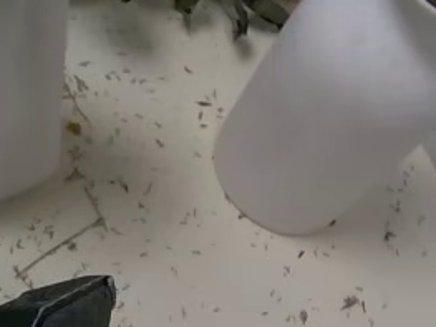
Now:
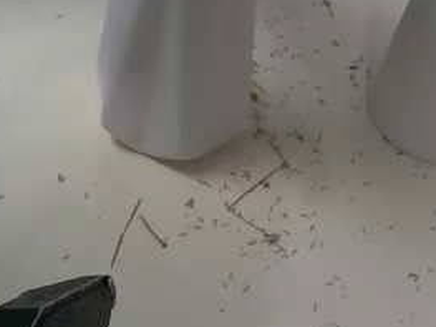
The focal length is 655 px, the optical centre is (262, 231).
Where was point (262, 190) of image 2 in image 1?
[66, 252]
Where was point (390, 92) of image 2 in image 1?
[236, 149]
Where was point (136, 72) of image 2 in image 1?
out of view
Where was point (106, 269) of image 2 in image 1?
out of view
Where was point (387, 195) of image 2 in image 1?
[218, 267]
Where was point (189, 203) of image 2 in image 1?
out of view
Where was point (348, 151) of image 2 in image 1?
[181, 210]
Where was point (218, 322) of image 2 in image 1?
out of view
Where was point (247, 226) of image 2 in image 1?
hidden
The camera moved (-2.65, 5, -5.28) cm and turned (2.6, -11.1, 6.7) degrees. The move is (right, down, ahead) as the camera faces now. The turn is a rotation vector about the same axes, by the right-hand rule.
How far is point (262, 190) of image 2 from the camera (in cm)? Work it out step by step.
Same point in image 1: (66, 252)
Lens distortion: small
With the camera's turn undone = (66, 252) rotated by (-2.6, 11.1, -6.7) degrees = (203, 295)
Shift in y = 295 − 190 = 105 px
Pixels from centre = 295 − 231 = 64 px
Depth = (focal length × move down − pixels from centre × move ahead) / shift = (655 × 5 − 64 × (-5.28)) / 105 = (3275 − (-337.92)) / 105 = 3612.92 / 105 = 34.4 cm
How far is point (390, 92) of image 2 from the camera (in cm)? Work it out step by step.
Same point in image 1: (236, 149)
Lens distortion: small
With the camera's turn undone = (236, 149) rotated by (-2.6, 11.1, -6.7) degrees = (355, 175)
Shift in y = 175 − 92 = 83 px
Pixels from centre = 175 − 231 = -56 px
Depth = (focal length × move down − pixels from centre × move ahead) / shift = (655 × 5 − (-56) × (-5.28)) / 83 = (3275 − 295.68) / 83 = 2979.32 / 83 = 35.9 cm
